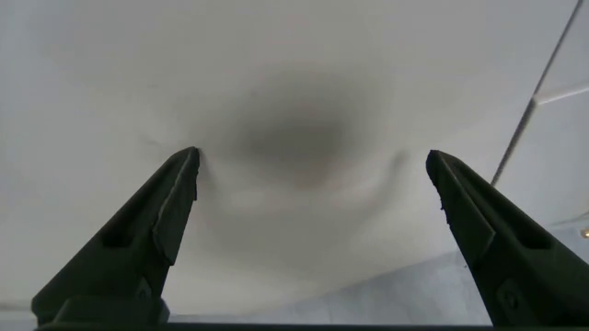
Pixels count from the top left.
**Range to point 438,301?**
58.8 cm

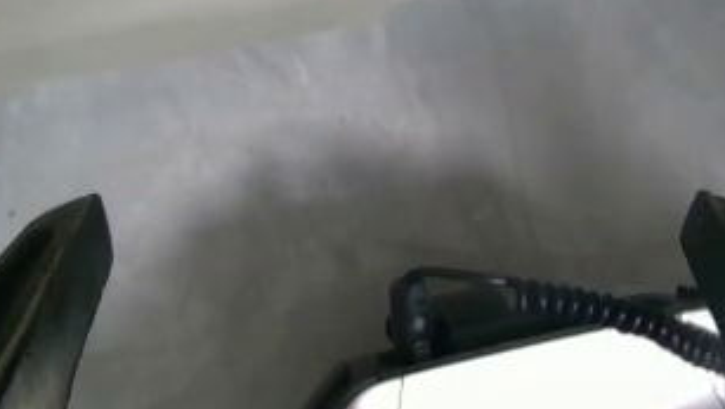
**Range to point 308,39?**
66.9 cm

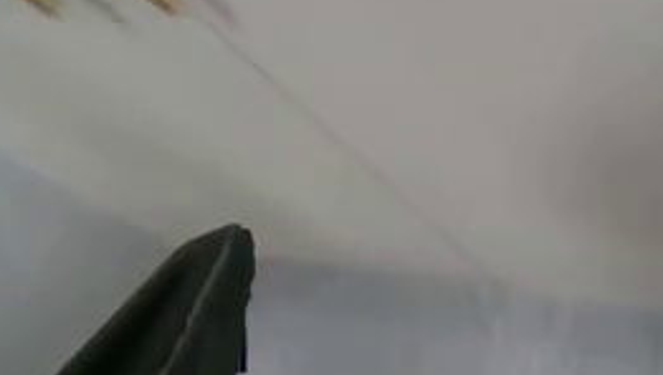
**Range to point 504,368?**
84.0 cm

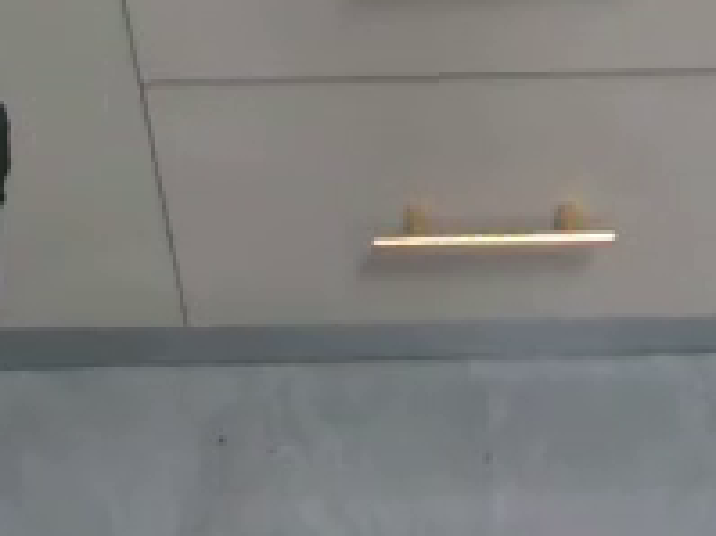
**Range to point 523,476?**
82.2 cm

